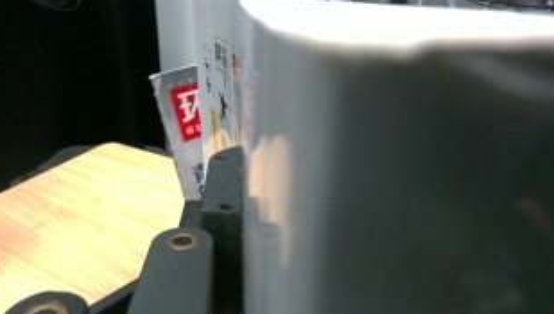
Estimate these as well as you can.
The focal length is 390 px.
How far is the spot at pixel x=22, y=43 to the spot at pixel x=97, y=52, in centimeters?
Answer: ~35.2 centimeters.
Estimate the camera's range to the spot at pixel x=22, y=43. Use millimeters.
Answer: ~1442 millimeters.
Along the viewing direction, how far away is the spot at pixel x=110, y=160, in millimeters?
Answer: ~767 millimeters.
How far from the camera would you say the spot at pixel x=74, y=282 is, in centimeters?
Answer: ~46.9 centimeters.
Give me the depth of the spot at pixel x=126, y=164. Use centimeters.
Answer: ~75.2 centimeters.
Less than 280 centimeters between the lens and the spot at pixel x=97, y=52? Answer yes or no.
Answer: Yes.
